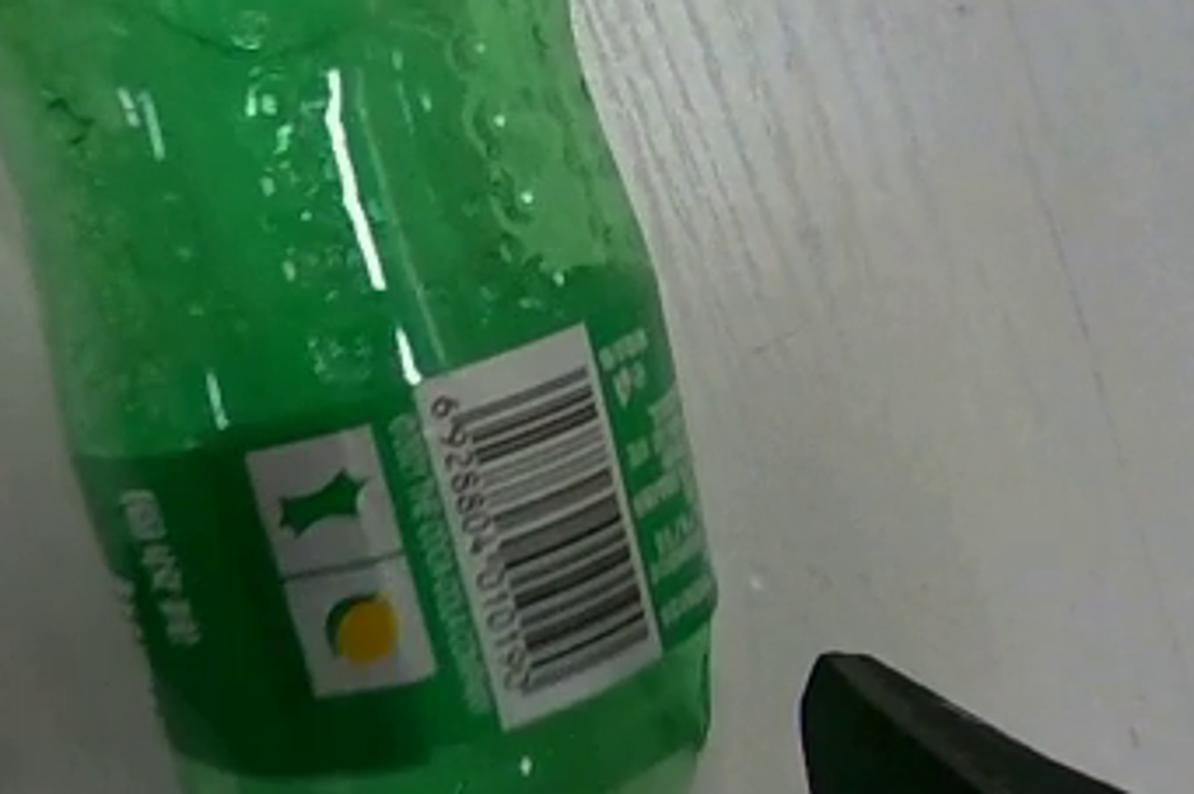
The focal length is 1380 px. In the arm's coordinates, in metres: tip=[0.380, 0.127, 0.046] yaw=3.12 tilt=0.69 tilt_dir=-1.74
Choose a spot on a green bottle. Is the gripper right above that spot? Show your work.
Green bottle: at (337, 271)
Spot straight below the gripper: (387, 687)
Offset right in the picture ≈ -0.006 m
Offset up in the picture ≈ 0.045 m
Picture right, in the arm's axes = (cos(yaw), sin(yaw)) = (cos(3.12), sin(3.12)) = (-1.000, 0.022)
Picture up, in the arm's axes = (-sin(yaw), cos(yaw)) = (-0.022, -1.000)
Move = offset right * picture right + offset up * picture up = -0.006 * (-1.000, 0.022) + 0.045 * (-0.022, -1.000) = (0.005, -0.045) m
New position = tip + move = (0.380, 0.127) + (0.005, -0.045) = (0.385, 0.082) m
Length of the move = sqrt(0.005^2 + (-0.045)^2) = 0.045 m
Lined up (within 0.02 m)? 0.045 >= 0.02, so no
